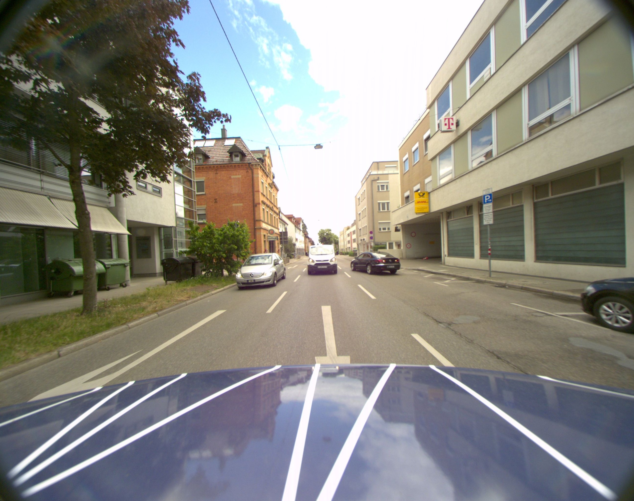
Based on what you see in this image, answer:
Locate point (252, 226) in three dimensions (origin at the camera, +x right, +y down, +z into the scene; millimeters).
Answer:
(-7273, -2968, 24675)

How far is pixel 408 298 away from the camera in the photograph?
745cm

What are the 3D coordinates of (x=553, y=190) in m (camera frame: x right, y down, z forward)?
(10.51, -2.79, 9.93)

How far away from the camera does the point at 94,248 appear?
12039 mm

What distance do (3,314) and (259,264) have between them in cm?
851

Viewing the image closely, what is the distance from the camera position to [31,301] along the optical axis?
8208 mm

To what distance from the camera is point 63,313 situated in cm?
709

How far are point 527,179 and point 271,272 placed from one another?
1140 centimetres

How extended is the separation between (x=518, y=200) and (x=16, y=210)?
19819 millimetres

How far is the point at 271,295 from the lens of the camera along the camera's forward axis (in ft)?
29.1

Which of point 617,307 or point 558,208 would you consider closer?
point 617,307

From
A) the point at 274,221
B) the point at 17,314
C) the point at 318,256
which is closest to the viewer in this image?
the point at 17,314

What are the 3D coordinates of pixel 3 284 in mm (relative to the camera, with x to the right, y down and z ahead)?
(-11069, 1108, 7819)

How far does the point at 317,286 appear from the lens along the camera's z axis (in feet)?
34.6

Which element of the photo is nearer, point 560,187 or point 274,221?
point 560,187

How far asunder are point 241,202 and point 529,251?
2388 cm

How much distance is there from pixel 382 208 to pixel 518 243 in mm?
25662

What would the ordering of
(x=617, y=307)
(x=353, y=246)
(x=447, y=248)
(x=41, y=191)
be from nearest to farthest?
1. (x=617, y=307)
2. (x=41, y=191)
3. (x=447, y=248)
4. (x=353, y=246)

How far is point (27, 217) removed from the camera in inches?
295

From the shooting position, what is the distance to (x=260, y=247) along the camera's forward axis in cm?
2476

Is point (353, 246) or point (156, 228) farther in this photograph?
point (353, 246)

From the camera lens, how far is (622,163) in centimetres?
690

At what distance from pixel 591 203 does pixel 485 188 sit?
401 cm
